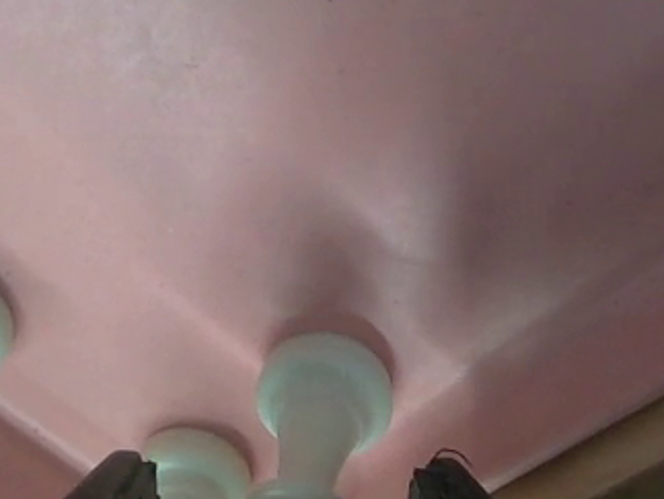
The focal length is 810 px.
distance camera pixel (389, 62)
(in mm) approximately 89 millimeters
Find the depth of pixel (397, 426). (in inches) approximately 4.6 inches
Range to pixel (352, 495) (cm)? approximately 12.2 centimeters
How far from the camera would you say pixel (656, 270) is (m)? approximately 0.097 meters
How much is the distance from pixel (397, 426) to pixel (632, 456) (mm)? approximately 34 millimeters
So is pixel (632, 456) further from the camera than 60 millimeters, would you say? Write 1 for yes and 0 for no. 1
